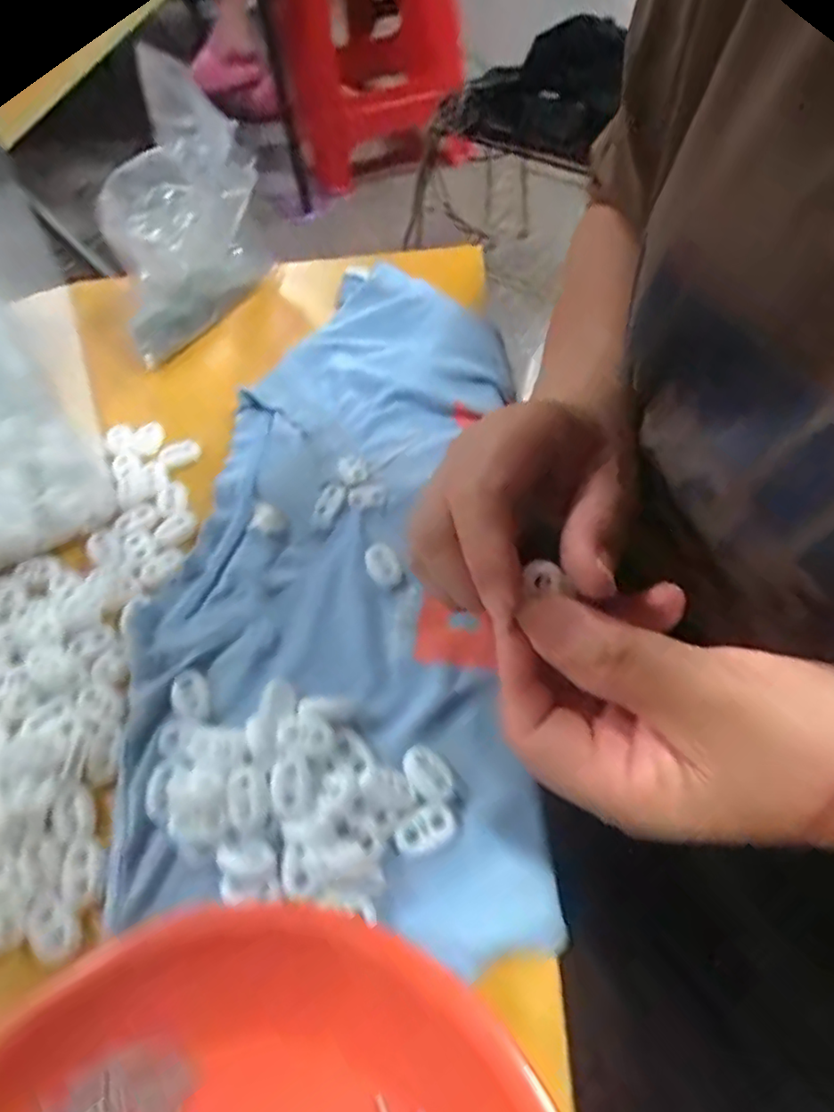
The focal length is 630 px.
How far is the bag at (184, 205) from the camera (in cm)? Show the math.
Edge pixels: (136, 44), (219, 321)
Actual span ≈ 17.6 cm
Apparent span = √((219 − 136)² + (321 − 44)²) = 289 px
Depth = focal length × actual span / apparent span = 630 × 17.6 / 289 = 38.4 cm
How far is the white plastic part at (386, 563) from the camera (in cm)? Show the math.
Edge pixels: (384, 544), (384, 588)
Actual span ≈ 2.0 cm
Apparent span = 588 − 544 = 44 px
Depth = focal length × actual span / apparent span = 630 × 2.0 / 44 = 28.6 cm
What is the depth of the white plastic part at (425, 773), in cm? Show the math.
Edge pixels: (406, 751), (453, 798)
Actual span ≈ 2.4 cm
Apparent span = √((453 − 406)² + (798 − 751)²) = 66 px
Depth = focal length × actual span / apparent span = 630 × 2.4 / 66 = 22.9 cm
